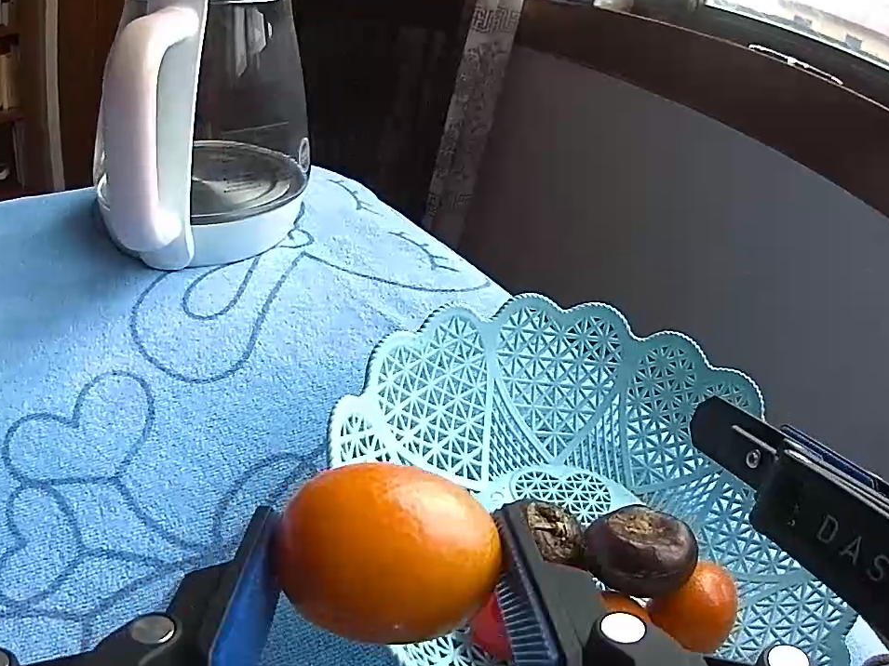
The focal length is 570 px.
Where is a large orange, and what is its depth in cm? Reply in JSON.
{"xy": [390, 554], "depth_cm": 9.6}
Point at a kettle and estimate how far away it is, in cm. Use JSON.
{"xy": [204, 139], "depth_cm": 31.5}
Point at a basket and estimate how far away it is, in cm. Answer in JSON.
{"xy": [540, 399], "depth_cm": 26.9}
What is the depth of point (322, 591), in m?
0.10
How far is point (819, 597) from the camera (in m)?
0.17
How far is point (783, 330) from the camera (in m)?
0.59
